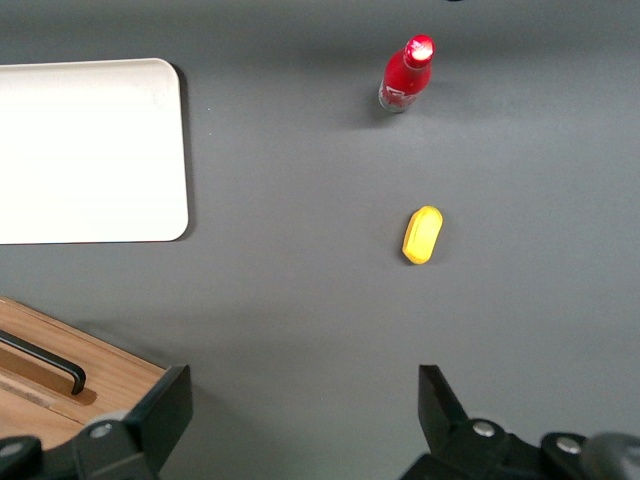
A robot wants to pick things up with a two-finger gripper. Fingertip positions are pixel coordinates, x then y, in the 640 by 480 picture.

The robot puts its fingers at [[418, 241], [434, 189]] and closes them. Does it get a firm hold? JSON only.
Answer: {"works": false, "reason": "finger_hits_object"}

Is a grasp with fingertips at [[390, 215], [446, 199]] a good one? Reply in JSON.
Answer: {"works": false, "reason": "slips"}

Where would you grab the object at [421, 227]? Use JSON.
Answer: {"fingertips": [[392, 232], [442, 239]]}

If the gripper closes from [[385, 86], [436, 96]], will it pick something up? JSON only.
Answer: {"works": false, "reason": "misses"}

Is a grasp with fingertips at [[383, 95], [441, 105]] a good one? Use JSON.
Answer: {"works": false, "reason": "misses"}

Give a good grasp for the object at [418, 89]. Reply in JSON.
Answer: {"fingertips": [[391, 52], [435, 77]]}

